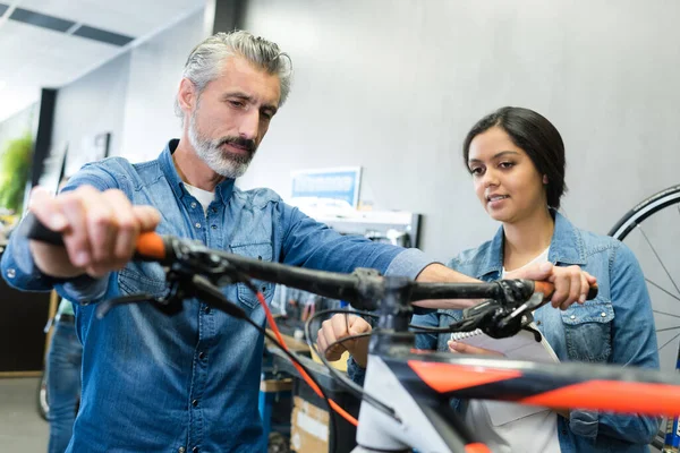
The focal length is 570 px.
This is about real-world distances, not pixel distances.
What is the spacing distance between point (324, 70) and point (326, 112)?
330mm

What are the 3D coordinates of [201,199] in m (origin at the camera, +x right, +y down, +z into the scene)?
(-0.29, -0.06, 1.21)

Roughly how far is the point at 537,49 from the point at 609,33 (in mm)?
337

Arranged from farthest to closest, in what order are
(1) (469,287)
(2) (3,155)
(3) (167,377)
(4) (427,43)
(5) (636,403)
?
1. (2) (3,155)
2. (4) (427,43)
3. (3) (167,377)
4. (1) (469,287)
5. (5) (636,403)

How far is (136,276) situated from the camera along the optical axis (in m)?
1.04

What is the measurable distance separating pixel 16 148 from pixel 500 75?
30.6 ft

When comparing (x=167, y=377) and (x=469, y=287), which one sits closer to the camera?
(x=469, y=287)

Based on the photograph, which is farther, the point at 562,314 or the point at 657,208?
the point at 657,208

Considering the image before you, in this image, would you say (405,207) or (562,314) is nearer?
(562,314)

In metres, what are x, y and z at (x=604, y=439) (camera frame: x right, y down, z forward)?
(0.62, 0.50, 1.33)

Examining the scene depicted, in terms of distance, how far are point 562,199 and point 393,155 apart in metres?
1.20

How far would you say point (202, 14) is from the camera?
227 inches

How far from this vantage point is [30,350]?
538cm

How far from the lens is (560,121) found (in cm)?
245

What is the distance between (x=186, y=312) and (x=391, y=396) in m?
0.55

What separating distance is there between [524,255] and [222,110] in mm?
869

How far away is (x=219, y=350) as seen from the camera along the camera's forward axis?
3.59 feet

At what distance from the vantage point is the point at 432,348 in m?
1.44

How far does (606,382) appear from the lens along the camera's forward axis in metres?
0.54

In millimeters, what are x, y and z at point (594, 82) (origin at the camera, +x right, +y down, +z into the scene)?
(1042, -592, 2334)

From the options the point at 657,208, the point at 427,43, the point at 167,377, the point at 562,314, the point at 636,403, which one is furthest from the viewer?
the point at 427,43

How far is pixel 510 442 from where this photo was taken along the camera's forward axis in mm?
1199

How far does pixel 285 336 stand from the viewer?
133 inches
